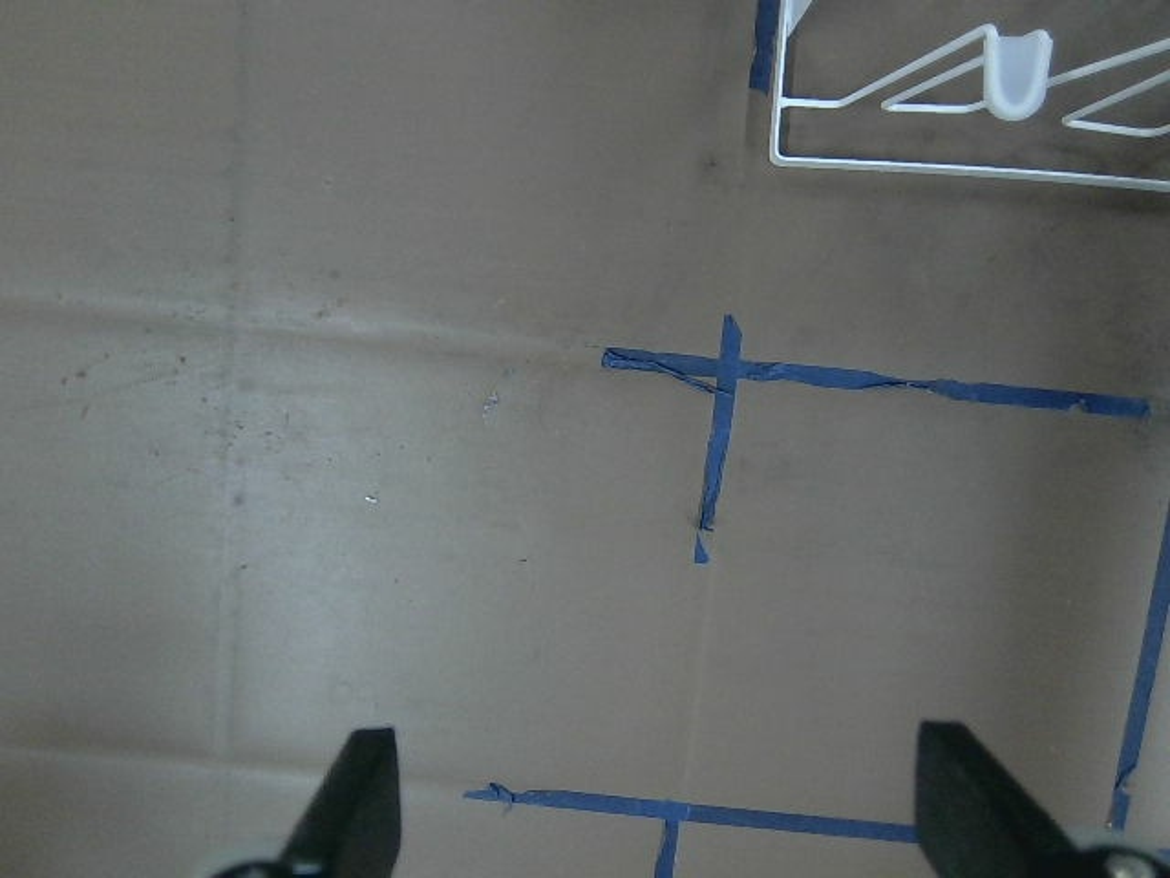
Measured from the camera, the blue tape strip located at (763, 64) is 41.3 cm away.
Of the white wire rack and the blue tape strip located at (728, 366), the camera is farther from the blue tape strip.
